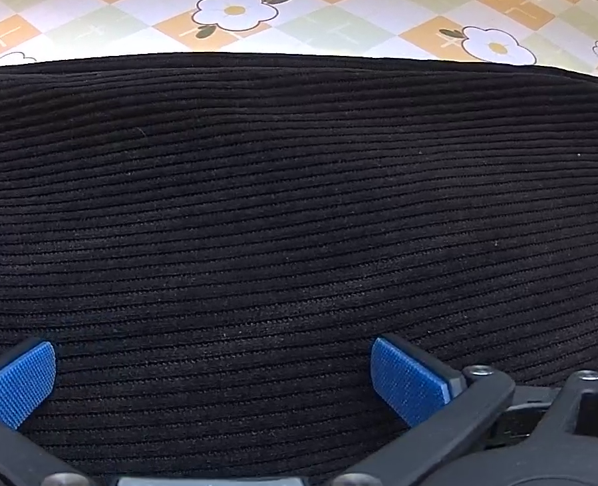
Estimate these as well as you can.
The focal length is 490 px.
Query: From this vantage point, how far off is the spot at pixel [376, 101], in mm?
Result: 213 millimeters
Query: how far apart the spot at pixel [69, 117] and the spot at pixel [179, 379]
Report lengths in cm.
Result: 11.9 centimeters
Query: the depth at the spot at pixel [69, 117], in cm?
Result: 18.2 centimeters
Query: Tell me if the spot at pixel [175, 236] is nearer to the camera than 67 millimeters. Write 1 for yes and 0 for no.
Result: 0
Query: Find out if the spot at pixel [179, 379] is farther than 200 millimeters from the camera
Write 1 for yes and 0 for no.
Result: 0
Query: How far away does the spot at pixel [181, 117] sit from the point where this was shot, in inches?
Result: 7.6 inches
